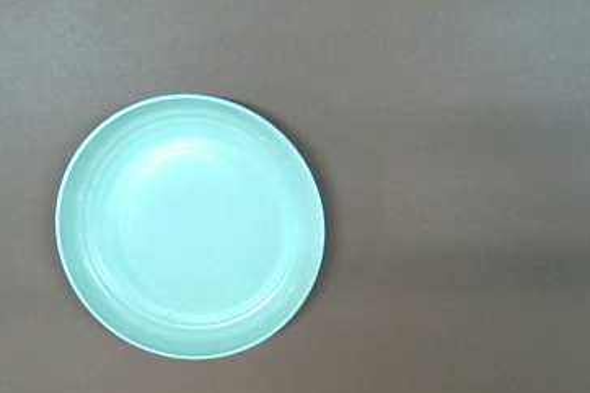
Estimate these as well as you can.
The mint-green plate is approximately 19.8 cm in width.
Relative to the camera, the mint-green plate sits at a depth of 48.3 cm.
